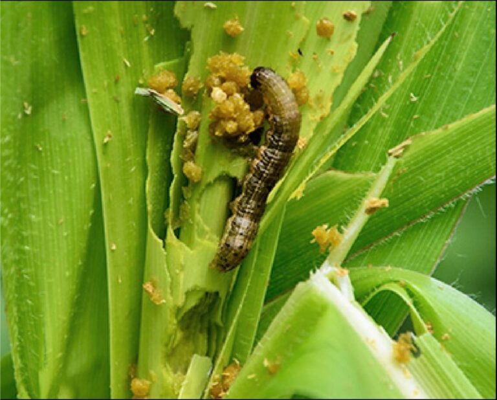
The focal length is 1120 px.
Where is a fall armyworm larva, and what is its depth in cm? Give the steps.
Pixel: (261, 167)
Opposite edges: (230, 268), (285, 82)
Size in the image = sqrt((285 - 230)^2 + (268 - 82)^2) = 194 px
Physical size: about 3.1 cm
Depth = focal length * physical size / size in the image = 1120 * 3.1 / 194 = 17.9 cm
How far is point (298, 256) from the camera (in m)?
0.20
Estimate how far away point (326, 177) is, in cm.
19.4
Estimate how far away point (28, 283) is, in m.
0.18
